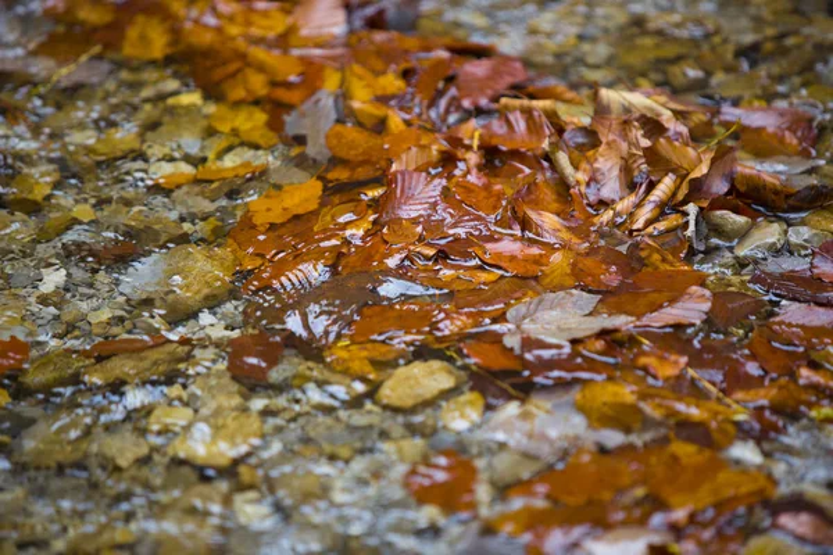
- How long do you think the autumn leaf at (560, 318) is?
- Judging from the image, the autumn leaf at (560, 318) is about 8 cm long.
- Checking: how far is the pebble at (138, 365) from my camera right now?
- The distance from the camera to the pebble at (138, 365) is 73 cm.
- Along whichever side is longest, how long is the pebble at (138, 365)?
- The object referred to as the pebble at (138, 365) is roughly 7 cm long.
